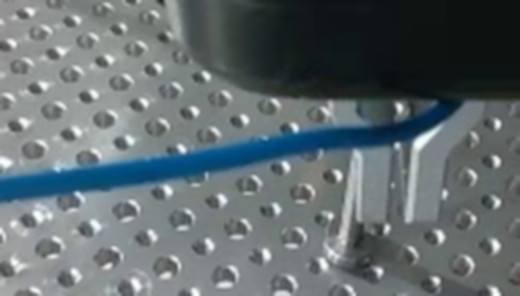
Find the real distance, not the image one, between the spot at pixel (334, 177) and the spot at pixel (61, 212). 3.9 inches
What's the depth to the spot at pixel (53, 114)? Approximately 13.1 inches.
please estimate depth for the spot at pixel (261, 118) Close to 12.9 inches.
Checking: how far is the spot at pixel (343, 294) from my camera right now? Estimated at 11.1 inches.
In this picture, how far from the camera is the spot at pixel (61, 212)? About 11.8 inches from the camera.
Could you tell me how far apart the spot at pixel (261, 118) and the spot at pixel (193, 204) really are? roughly 1.9 inches
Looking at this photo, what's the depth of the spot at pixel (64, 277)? It's roughly 11.2 inches from the lens.
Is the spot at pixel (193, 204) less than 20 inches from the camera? yes
